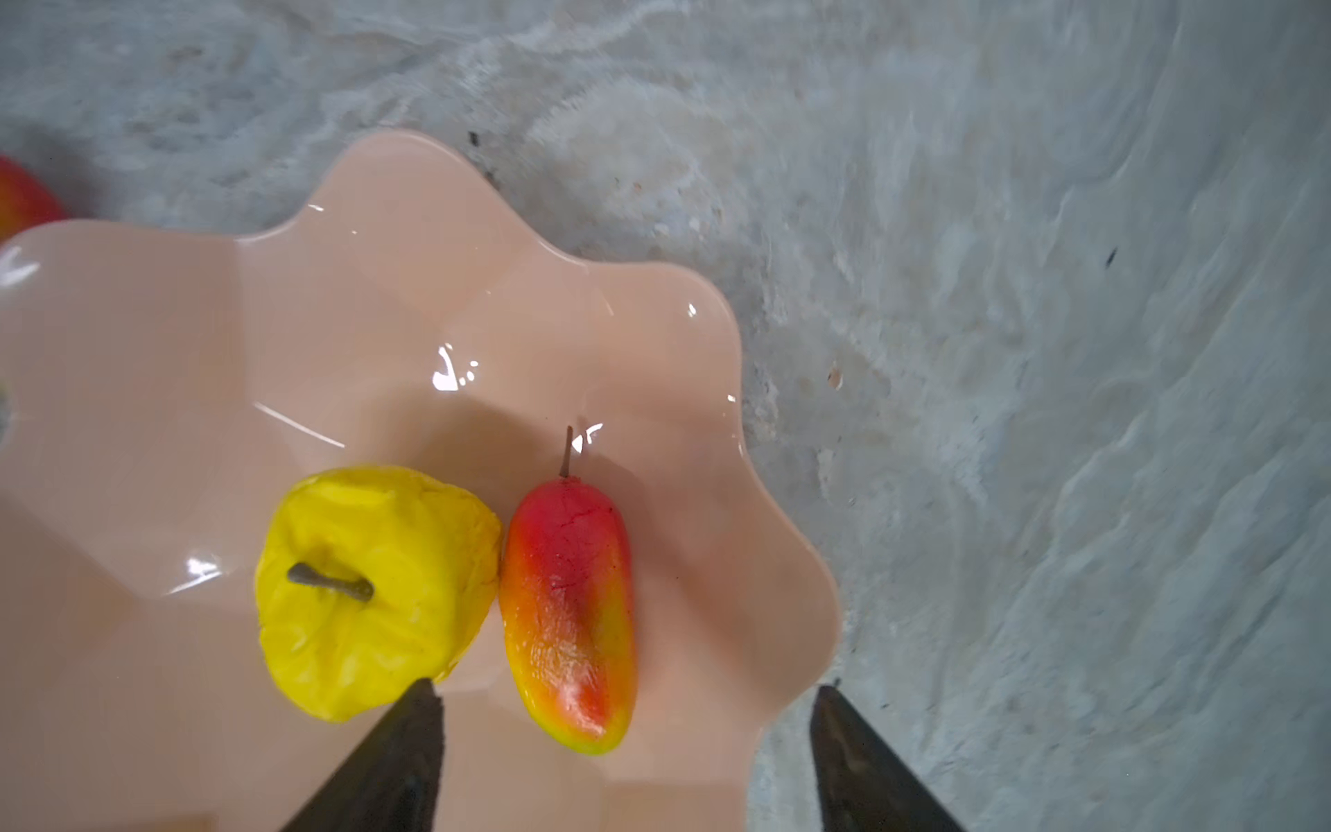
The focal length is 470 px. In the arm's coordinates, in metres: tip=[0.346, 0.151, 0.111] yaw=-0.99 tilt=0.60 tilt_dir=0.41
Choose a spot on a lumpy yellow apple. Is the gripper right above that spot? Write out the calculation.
Lumpy yellow apple: pixel (375, 590)
Going straight down, the gripper lands at: (622, 620)
Offset right in the image ~ -0.069 m
Offset up in the image ~ 0.013 m
Image right, in the arm's axes = (cos(yaw), sin(yaw)) = (cos(-0.99), sin(-0.99)) = (0.549, -0.836)
Image up, in the arm's axes = (-sin(yaw), cos(yaw)) = (0.836, 0.549)
Move = offset right * image right + offset up * image up = -0.069 * (0.549, -0.836) + 0.013 * (0.836, 0.549) = (-0.027, 0.065) m
New position = tip + move = (0.346, 0.151) + (-0.027, 0.065) = (0.319, 0.216) m
Distance to move = sqrt((-0.027)**2 + 0.065**2) = 0.070 m
Lined up (within 0.02 m)? 0.070 >= 0.02, so no
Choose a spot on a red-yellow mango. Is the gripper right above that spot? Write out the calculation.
Red-yellow mango: pixel (569, 612)
Going straight down, the gripper lands at: (622, 620)
Offset right in the image ~ -0.017 m
Offset up in the image ~ 0.004 m
Image right, in the arm's axes = (cos(yaw), sin(yaw)) = (cos(-0.99), sin(-0.99)) = (0.549, -0.836)
Image up, in the arm's axes = (-sin(yaw), cos(yaw)) = (0.836, 0.549)
Move = offset right * image right + offset up * image up = -0.017 * (0.549, -0.836) + 0.004 * (0.836, 0.549) = (-0.006, 0.016) m
New position = tip + move = (0.346, 0.151) + (-0.006, 0.016) = (0.340, 0.167) m
Distance to move = sqrt((-0.006)**2 + 0.016**2) = 0.017 m
Lined up (within 0.02 m)? 0.017 < 0.02, so yes
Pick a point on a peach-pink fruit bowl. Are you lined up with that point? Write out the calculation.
Peach-pink fruit bowl: pixel (361, 302)
Going straight down, the gripper lands at: (622, 620)
Offset right in the image ~ -0.093 m
Offset up in the image ~ 0.101 m
Image right, in the arm's axes = (cos(yaw), sin(yaw)) = (cos(-0.99), sin(-0.99)) = (0.549, -0.836)
Image up, in the arm's axes = (-sin(yaw), cos(yaw)) = (0.836, 0.549)
Move = offset right * image right + offset up * image up = -0.093 * (0.549, -0.836) + 0.101 * (0.836, 0.549) = (0.033, 0.133) m
New position = tip + move = (0.346, 0.151) + (0.033, 0.133) = (0.379, 0.284) m
Distance to move = sqrt(0.033**2 + 0.133**2) = 0.137 m
Lined up (within 0.02 m)? 0.137 >= 0.02, so no
